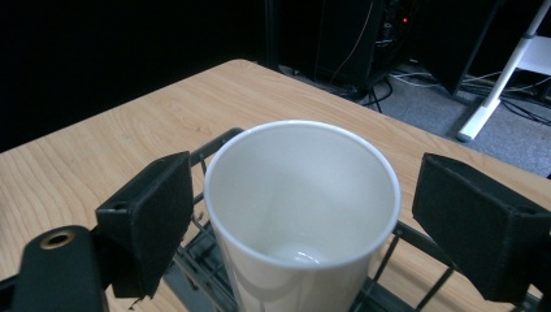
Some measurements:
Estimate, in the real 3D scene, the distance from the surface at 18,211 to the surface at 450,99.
1.785 meters
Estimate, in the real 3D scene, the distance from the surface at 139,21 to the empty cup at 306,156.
1.098 meters
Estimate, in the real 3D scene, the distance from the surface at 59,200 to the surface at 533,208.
0.361 meters
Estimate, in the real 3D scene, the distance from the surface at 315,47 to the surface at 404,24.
0.616 meters
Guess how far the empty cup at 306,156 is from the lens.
0.130 meters
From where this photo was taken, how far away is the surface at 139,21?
0.988 meters
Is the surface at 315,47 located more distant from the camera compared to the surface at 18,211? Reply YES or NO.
YES
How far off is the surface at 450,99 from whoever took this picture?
1.532 meters
